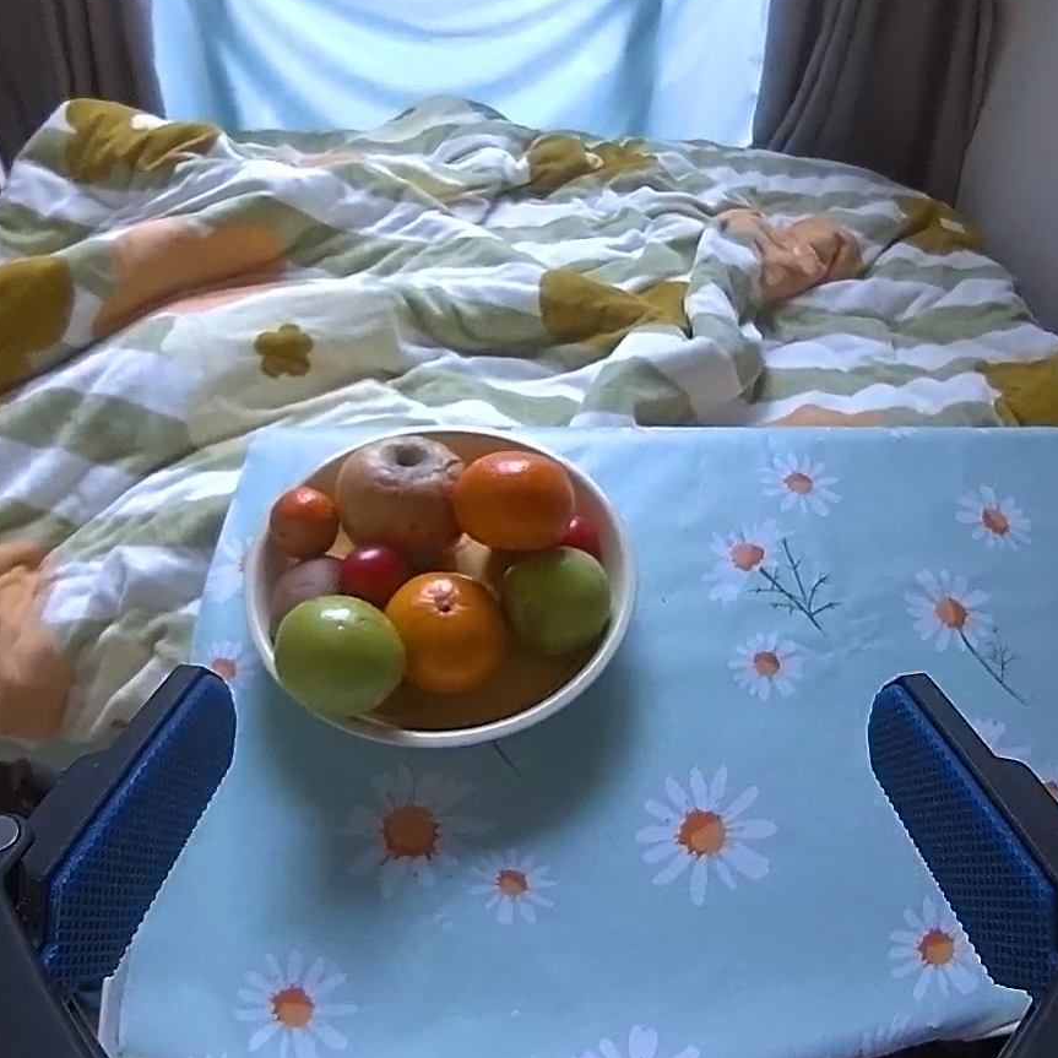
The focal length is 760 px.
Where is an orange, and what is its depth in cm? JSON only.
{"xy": [445, 631], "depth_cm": 32.8}
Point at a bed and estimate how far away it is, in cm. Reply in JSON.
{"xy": [71, 396], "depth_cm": 70.5}
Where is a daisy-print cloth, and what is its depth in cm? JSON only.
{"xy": [807, 813], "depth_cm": 32.1}
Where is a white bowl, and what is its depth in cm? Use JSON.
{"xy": [439, 733], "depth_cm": 31.1}
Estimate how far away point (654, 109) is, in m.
1.548
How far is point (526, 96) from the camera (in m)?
1.498
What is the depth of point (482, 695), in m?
0.349
